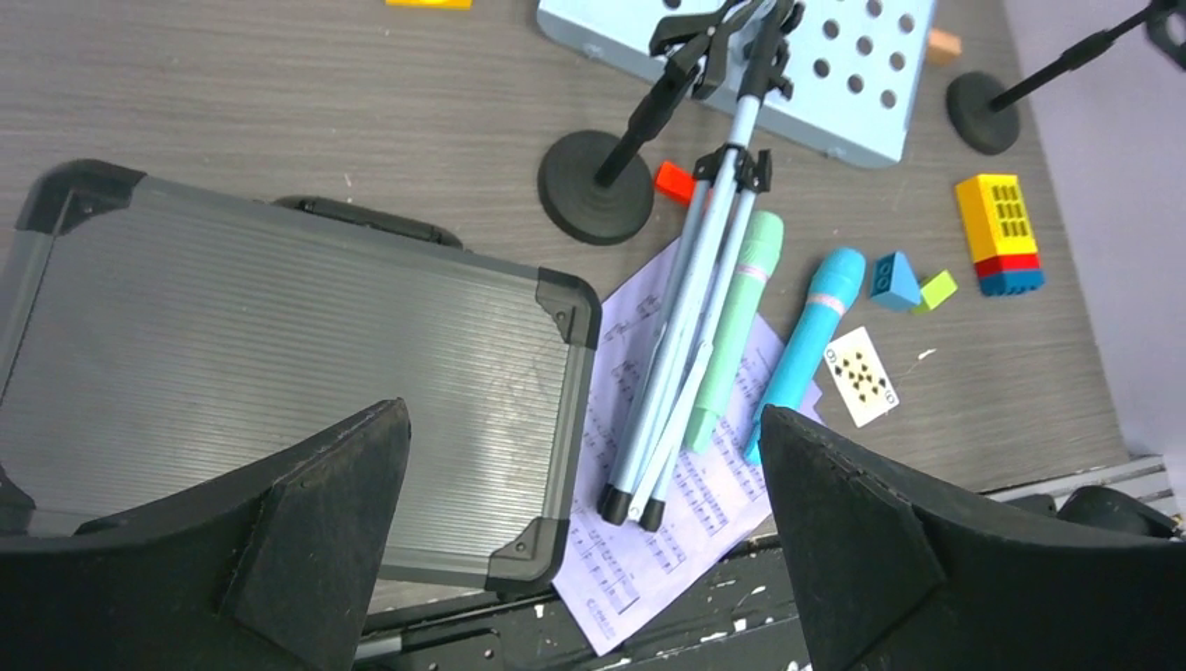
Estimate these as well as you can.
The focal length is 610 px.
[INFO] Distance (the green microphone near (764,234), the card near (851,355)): 7 inches
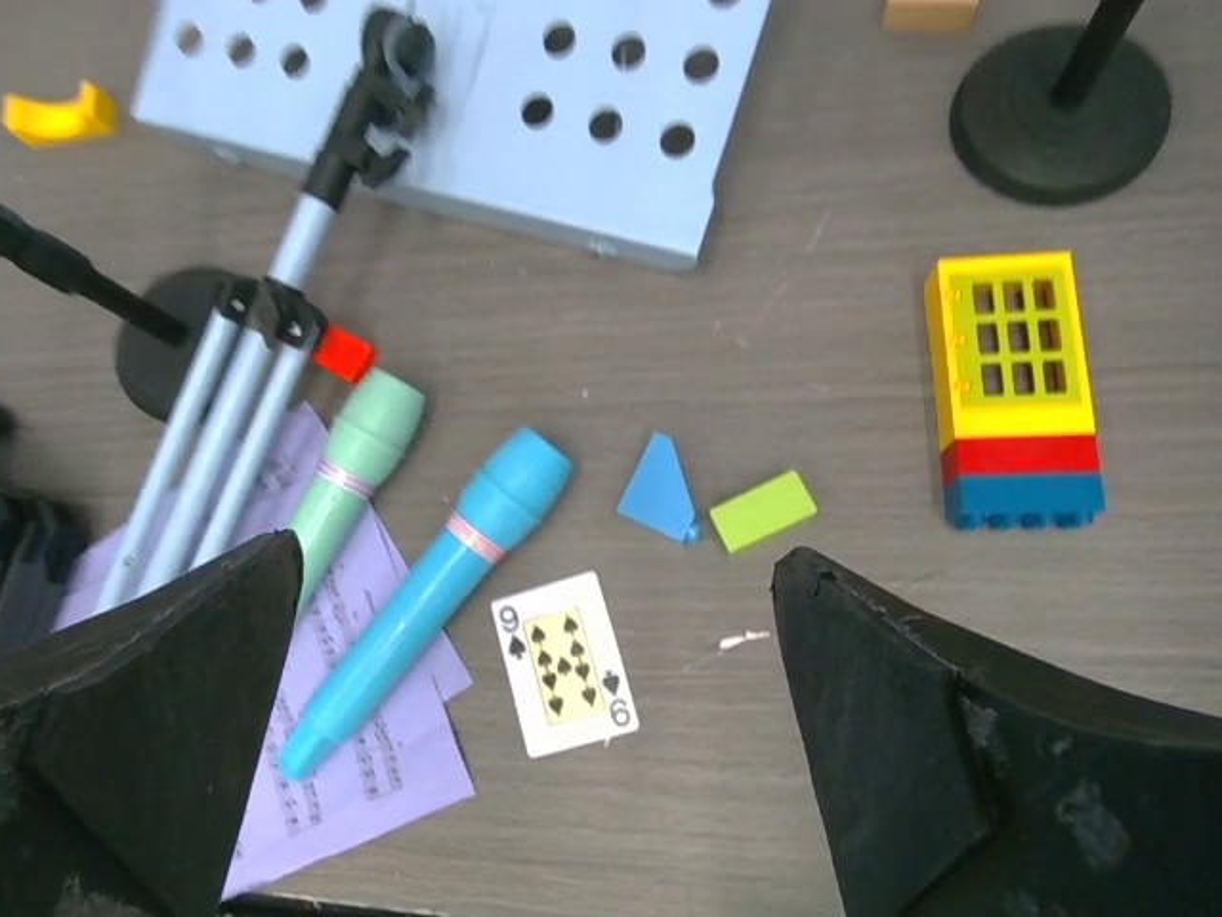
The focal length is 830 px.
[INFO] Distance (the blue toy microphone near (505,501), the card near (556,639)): 3 inches
